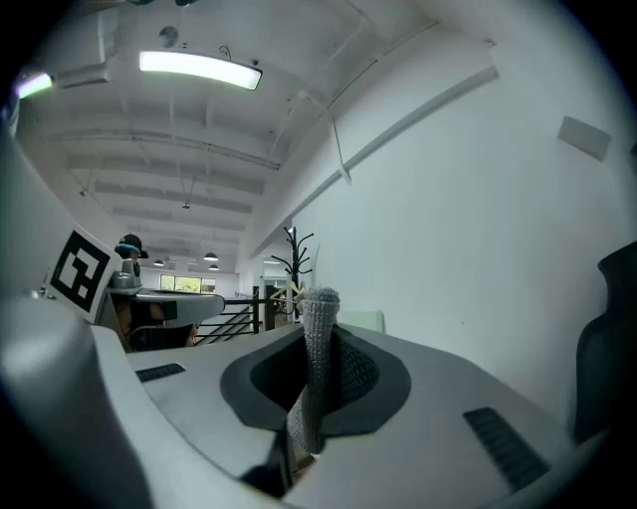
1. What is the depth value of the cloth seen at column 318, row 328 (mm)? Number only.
87
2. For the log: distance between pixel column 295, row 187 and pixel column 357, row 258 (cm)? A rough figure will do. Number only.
137
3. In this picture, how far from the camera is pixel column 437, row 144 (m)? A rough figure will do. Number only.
0.58
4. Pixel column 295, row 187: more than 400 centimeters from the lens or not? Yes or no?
no
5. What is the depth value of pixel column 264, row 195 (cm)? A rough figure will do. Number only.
335
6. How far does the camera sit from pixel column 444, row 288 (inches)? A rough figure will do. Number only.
22
